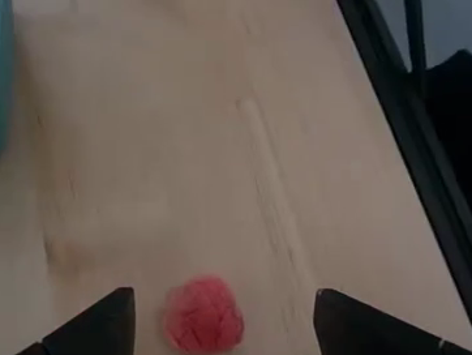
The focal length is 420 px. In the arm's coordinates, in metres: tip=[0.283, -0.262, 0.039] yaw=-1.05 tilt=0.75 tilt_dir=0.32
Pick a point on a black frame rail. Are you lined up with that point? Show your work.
Black frame rail: pixel (419, 169)
Going straight down, the gripper lands at: (202, 332)
Error right in the image ≈ 0.100 m
Error up in the image ≈ 0.074 m
Image right, in the arm's axes = (cos(yaw), sin(yaw)) = (cos(-1.05), sin(-1.05)) = (0.498, -0.867)
Image up, in the arm's axes = (-sin(yaw), cos(yaw)) = (0.867, 0.498)
Move = error right · image right + error up · image up = 0.100 · (0.498, -0.867) + 0.074 · (0.867, 0.498) = (0.114, -0.050) m
Target = tip + move = (0.283, -0.262) + (0.114, -0.050) = (0.397, -0.312) m
Length of the move = √(0.114² + (-0.050)²) = 0.124 m
Lined up (within 0.02 m)? 0.124 ≥ 0.02, so no
